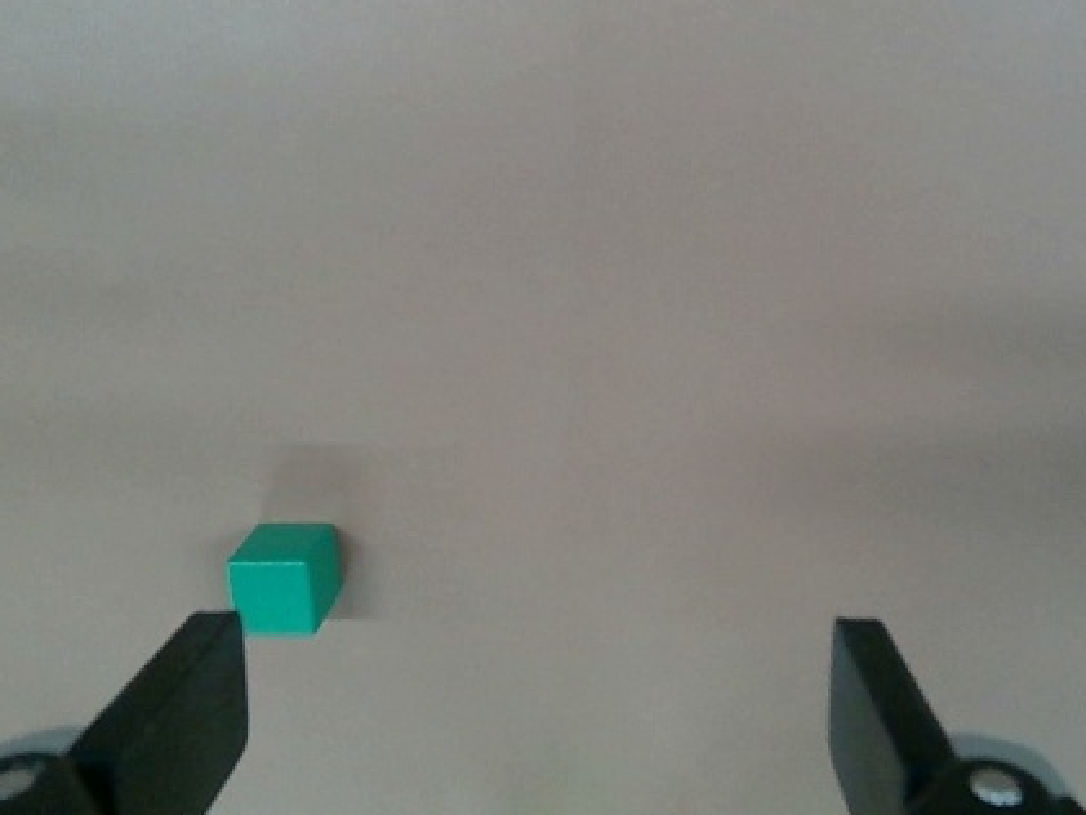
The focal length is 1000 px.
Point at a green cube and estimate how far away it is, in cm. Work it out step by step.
Location: (285, 566)
Endpoints: (283, 524), (283, 635)
Size in pixels = 635 - 524 = 111 px
Real size ≈ 6.6 cm
Depth = focal length × real size / size in pixels = 1000 × 6.6 / 111 = 59.5 cm
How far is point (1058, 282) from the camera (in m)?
0.57
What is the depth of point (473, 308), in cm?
59.2
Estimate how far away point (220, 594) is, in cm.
64.2
